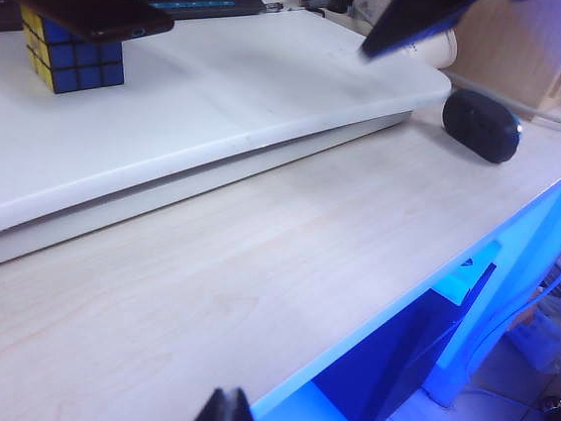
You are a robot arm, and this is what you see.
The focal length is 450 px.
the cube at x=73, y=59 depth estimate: 34.9 centimeters
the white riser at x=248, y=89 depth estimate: 41.6 centimeters
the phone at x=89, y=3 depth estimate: 32.8 centimeters
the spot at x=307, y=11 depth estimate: 65.3 centimeters
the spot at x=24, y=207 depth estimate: 25.7 centimeters
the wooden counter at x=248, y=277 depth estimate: 31.3 centimeters
